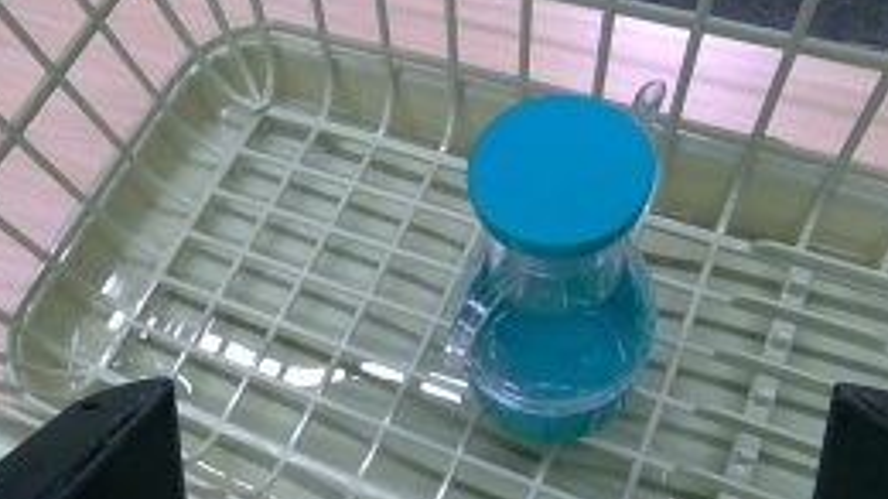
From the camera's viewpoint, the farther of the jug and the pale green plastic basket is the pale green plastic basket.
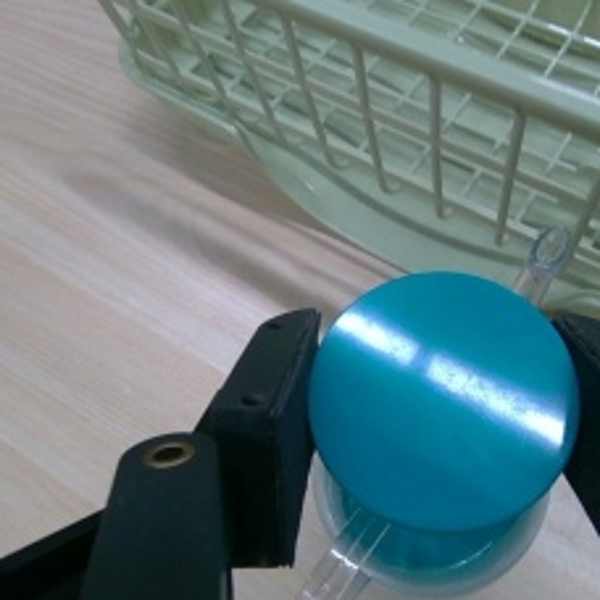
From the camera's viewpoint, the farther of the basket and the blue lid is the basket.
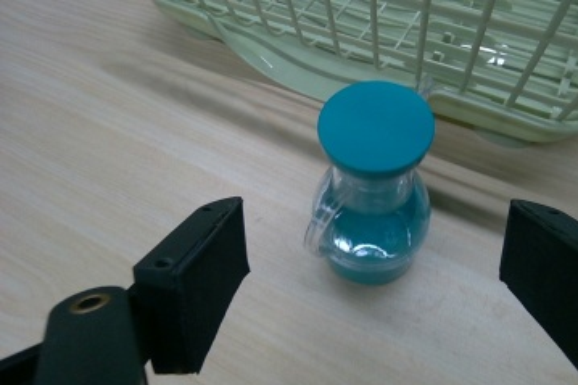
From the camera's viewpoint, the farther of the blue lid and the bottle is the bottle.
